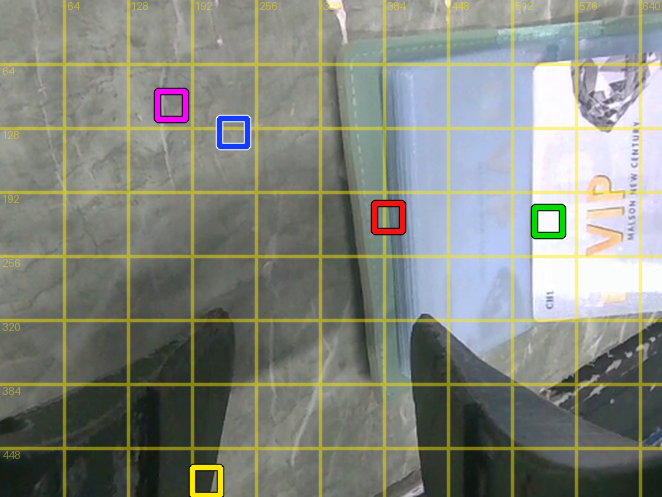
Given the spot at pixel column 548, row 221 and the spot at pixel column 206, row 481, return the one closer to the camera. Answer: the spot at pixel column 206, row 481
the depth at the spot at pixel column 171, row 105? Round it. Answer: 13 centimetres
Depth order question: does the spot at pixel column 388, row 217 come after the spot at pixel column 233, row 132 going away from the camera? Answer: yep
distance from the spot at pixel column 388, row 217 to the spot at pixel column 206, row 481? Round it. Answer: 8 centimetres
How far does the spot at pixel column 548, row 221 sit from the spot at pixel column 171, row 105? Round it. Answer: 12 centimetres
